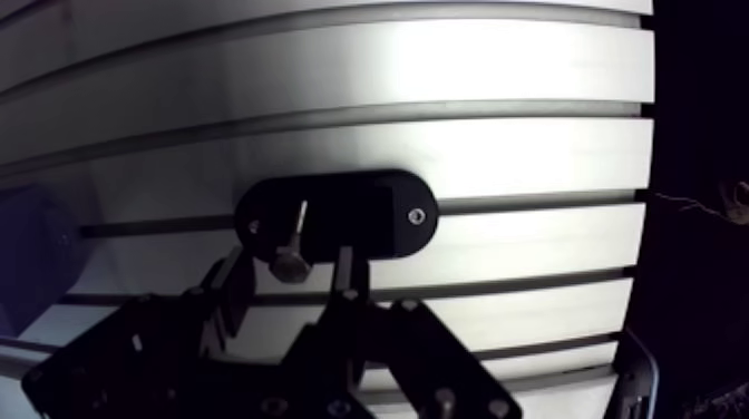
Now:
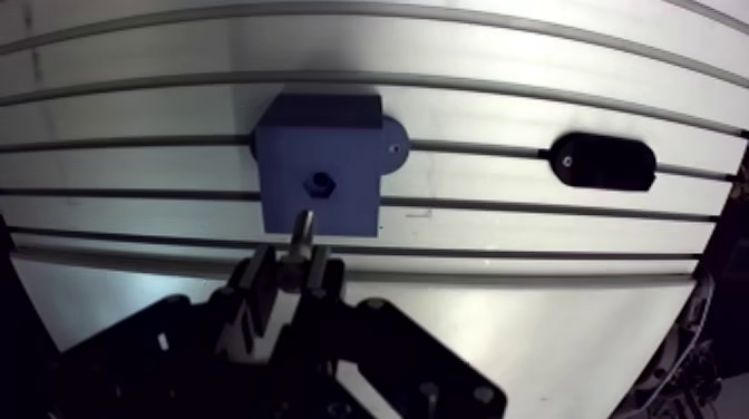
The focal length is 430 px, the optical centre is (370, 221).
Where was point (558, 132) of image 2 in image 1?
[237, 184]
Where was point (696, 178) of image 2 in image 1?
[557, 211]
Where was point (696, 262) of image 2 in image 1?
[615, 345]
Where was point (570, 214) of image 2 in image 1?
[315, 305]
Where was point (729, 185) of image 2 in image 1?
[640, 208]
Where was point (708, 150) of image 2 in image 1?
[566, 156]
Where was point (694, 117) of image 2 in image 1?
[517, 102]
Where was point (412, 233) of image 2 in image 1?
hidden
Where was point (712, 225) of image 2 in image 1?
[627, 283]
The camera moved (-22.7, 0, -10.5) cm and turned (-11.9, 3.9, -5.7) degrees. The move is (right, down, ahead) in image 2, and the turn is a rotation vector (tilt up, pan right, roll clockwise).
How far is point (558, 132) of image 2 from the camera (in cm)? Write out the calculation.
Same point in image 1: (237, 184)
Lens distortion: too large to triangulate
Depth ≈ 30.7 cm
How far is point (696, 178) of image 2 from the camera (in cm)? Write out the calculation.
Same point in image 1: (557, 211)
Lens distortion: too large to triangulate
Depth ≈ 32.5 cm
